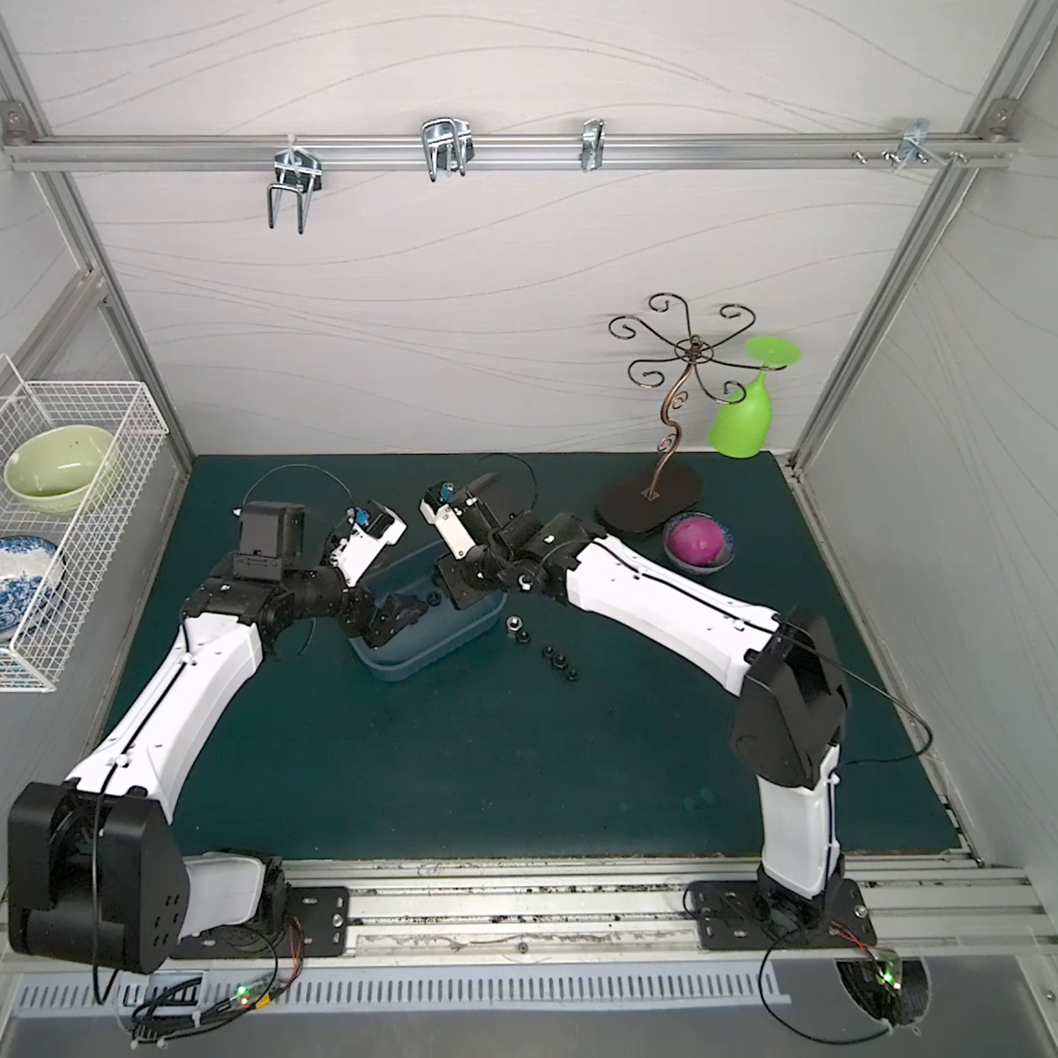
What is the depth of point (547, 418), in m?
1.225
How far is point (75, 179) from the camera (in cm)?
86.5
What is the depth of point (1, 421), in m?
0.733
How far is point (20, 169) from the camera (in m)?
0.794
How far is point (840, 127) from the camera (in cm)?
83.7
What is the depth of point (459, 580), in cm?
76.8
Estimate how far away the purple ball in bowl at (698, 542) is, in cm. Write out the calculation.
Actual size ≈ 11.8 cm
Edge pixels: (672, 515), (724, 568)
Apparent size = √((724 - 672)² + (568 - 515)²) = 74 px
Focal length ≈ 650 px
Depth = focal length × actual size / apparent size = 650 × 11.8 / 74 = 103.6 cm
